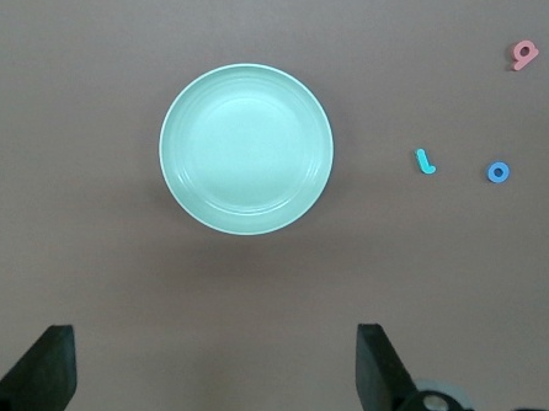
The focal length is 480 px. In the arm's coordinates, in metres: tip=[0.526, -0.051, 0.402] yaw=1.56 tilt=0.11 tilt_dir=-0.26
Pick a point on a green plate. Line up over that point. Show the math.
Green plate: pixel (245, 143)
Spot straight below the gripper: (248, 140)
Gap right in the image ≈ -0.003 m
Gap up in the image ≈ -0.004 m
Image right, in the arm's axes = (cos(yaw), sin(yaw)) = (cos(1.56), sin(1.56)) = (0.011, 1.000)
Image up, in the arm's axes = (-sin(yaw), cos(yaw)) = (-1.000, 0.011)
Move = gap right × image right + gap up × image up = -0.003 × (0.011, 1.000) + (-0.004) × (-1.000, 0.011) = (0.004, -0.003) m
Goal = tip + move = (0.526, -0.051) + (0.004, -0.003) = (0.530, -0.054) m
Distance to move = √(0.004² + (-0.003)²) = 0.005 m
Lined up before moving (within 0.02 m)? 0.005 < 0.02, so yes
